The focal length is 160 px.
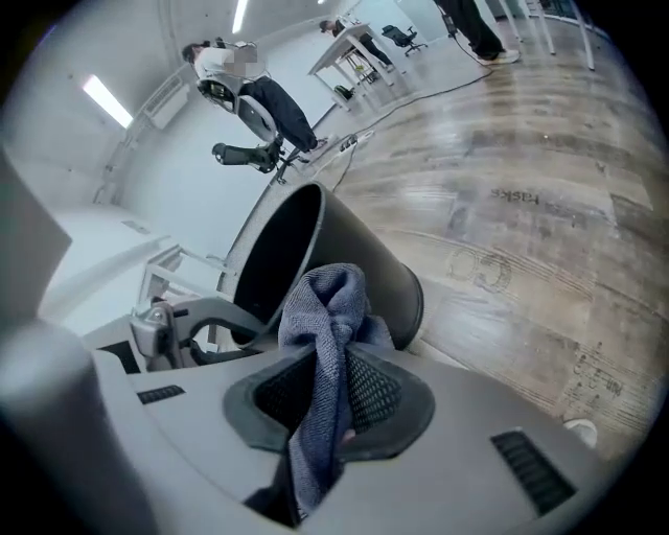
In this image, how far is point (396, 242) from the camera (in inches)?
14.48

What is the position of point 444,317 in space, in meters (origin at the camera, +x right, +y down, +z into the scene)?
(0.193, 0.086, 0.232)

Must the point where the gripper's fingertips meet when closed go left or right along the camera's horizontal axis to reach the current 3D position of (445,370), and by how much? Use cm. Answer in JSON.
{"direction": "right", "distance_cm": 6.3}

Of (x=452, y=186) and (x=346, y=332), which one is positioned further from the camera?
(x=452, y=186)

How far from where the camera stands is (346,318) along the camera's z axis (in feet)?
0.340

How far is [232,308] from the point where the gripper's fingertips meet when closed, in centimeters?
11.3

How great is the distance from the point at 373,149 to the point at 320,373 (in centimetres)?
87.1

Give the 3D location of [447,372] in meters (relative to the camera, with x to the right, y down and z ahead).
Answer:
(0.056, 0.051, 0.058)

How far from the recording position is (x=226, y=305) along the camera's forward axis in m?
0.151

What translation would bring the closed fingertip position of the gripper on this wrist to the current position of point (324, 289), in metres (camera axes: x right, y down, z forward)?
(0.002, -0.037, 0.005)

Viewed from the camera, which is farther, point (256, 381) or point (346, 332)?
point (346, 332)

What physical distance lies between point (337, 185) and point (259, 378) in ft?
2.723

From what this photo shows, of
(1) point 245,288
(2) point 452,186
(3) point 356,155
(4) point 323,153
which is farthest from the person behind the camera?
(4) point 323,153

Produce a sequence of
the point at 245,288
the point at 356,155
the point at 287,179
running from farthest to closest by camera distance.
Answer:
the point at 287,179 > the point at 356,155 > the point at 245,288

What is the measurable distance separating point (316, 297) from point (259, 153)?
2.396m

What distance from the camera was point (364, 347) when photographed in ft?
0.308

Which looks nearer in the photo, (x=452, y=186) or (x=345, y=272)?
(x=345, y=272)

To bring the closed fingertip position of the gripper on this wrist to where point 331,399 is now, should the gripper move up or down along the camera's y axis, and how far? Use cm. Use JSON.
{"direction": "down", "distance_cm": 3.4}

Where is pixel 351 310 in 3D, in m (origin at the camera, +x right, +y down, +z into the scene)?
(0.013, 0.030, 0.106)

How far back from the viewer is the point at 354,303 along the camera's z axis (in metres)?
0.108

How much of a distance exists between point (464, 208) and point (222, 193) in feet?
12.659

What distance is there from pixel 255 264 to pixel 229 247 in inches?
146.22

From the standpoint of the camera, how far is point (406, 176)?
1.422 feet

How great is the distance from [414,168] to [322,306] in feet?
1.732

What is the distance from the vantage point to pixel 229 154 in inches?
60.26

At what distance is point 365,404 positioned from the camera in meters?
0.074

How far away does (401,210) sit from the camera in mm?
395
